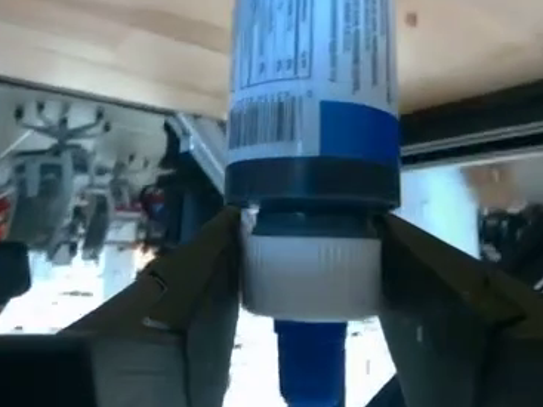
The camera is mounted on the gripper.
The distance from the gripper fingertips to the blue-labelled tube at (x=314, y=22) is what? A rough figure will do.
5 centimetres, roughly.
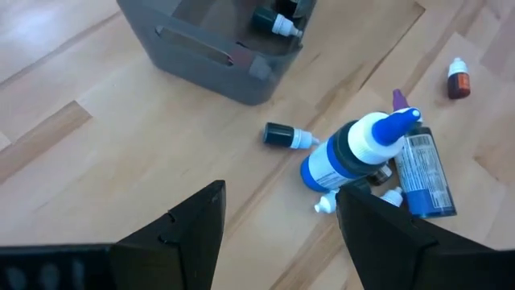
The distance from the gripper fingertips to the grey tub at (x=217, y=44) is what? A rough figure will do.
11 centimetres, roughly.
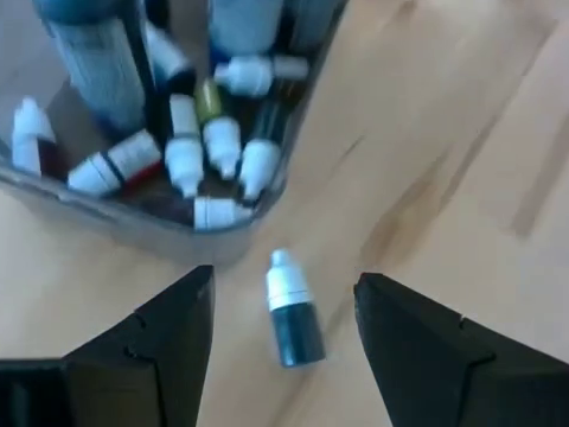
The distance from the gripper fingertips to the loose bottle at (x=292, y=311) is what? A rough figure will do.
6 centimetres, roughly.
